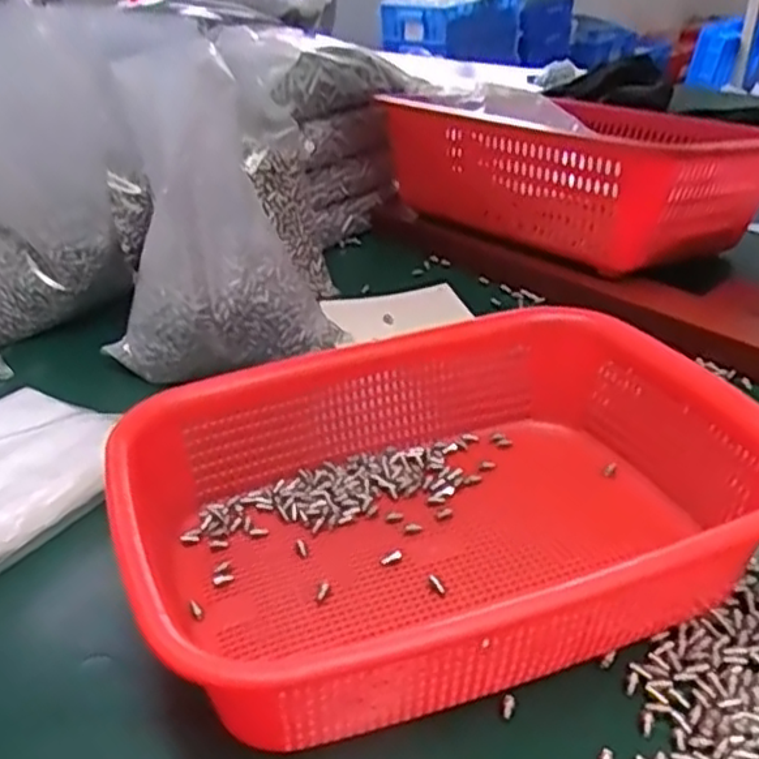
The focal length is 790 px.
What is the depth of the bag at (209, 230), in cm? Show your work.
Opposite edges: (197, 37), (197, 379)
Physical size ≈ 22.4 cm
Size in pixels = 379 - 37 = 342 px
Depth = focal length · physical size / size in pixels = 790 · 22.4 / 342 = 51.7 cm
